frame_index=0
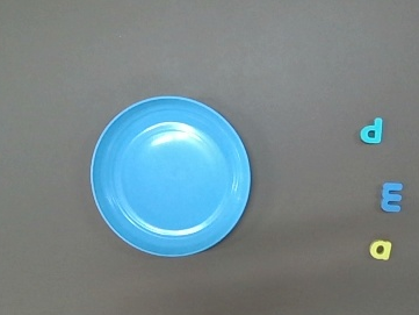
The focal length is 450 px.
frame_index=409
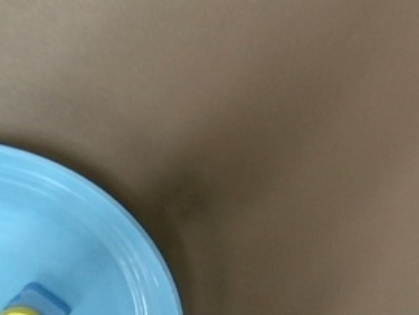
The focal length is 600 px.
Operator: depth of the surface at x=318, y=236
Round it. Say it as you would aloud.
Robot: Thirty-one centimetres
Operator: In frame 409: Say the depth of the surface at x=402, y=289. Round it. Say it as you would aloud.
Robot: Thirty-two centimetres
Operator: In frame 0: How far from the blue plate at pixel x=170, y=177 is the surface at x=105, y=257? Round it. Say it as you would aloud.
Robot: Fourteen centimetres
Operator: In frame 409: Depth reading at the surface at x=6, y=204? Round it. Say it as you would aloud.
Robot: Twenty-seven centimetres
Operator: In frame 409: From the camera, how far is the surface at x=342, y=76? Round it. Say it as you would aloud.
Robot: Twenty-nine centimetres
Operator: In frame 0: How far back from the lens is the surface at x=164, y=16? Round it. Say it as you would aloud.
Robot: Fifty-seven centimetres
